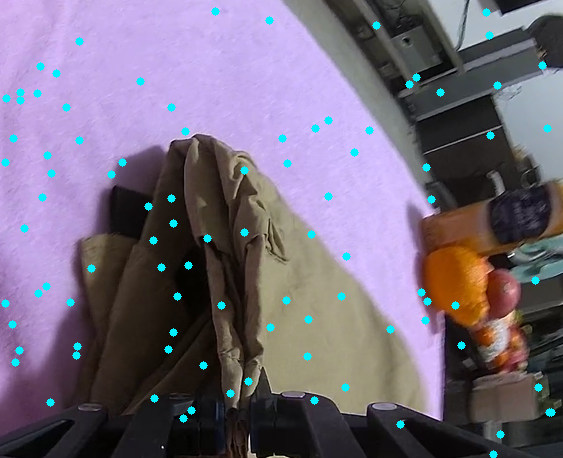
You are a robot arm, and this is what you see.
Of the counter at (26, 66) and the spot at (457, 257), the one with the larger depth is the spot at (457, 257).
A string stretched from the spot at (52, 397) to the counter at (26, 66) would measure 7 in.
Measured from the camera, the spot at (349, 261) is 16 in away.
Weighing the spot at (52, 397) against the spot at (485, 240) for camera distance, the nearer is the spot at (52, 397).
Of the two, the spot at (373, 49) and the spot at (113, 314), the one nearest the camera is the spot at (113, 314).
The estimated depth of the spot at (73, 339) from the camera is 6 in.
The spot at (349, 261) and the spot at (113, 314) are 11 in apart.
